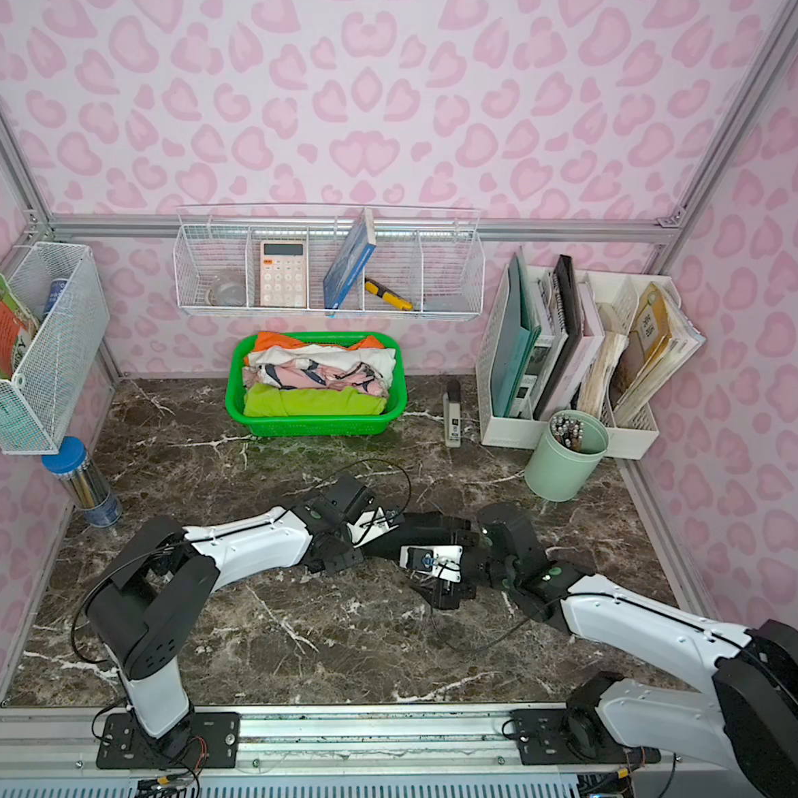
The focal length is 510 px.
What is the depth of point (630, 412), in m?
1.066
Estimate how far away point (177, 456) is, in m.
1.086
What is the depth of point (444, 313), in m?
0.988
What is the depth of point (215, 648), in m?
0.837
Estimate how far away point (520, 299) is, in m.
0.921
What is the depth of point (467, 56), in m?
0.788
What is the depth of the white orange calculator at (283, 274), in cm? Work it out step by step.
Actual size ≈ 12.9 cm
Edges: (283, 239), (283, 308)
Apparent size = 308 - 239 = 69 px
Depth = focal length × actual size / apparent size = 510 × 12.9 / 69 = 95.3 cm
